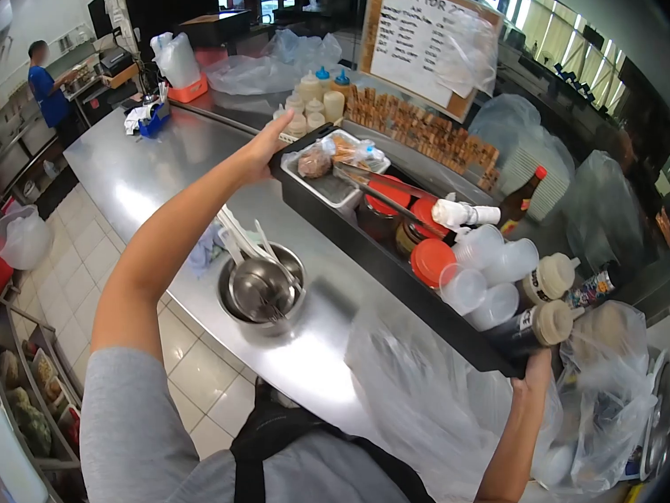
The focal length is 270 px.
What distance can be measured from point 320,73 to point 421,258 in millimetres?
702

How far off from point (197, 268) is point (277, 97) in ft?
3.09

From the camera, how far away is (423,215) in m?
0.37

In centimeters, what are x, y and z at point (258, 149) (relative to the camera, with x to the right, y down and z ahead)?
(-10.0, -13.5, 33.3)

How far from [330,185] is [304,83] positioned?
0.53m

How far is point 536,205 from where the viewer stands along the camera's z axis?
0.78 metres

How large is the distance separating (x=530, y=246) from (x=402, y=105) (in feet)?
1.66

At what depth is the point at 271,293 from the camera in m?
0.56

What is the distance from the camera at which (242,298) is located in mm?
541

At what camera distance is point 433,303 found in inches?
14.78

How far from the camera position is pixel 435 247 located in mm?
349

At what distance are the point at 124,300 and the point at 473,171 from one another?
30.37 inches

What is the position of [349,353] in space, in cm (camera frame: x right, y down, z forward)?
(3.4, 21.2, 54.4)

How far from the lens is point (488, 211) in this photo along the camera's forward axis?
1.203ft

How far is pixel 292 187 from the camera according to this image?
0.42 metres

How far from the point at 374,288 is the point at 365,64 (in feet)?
1.87

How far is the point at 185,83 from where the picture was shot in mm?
926

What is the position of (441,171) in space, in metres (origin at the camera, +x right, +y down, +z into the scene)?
(0.309, -0.229, 0.721)
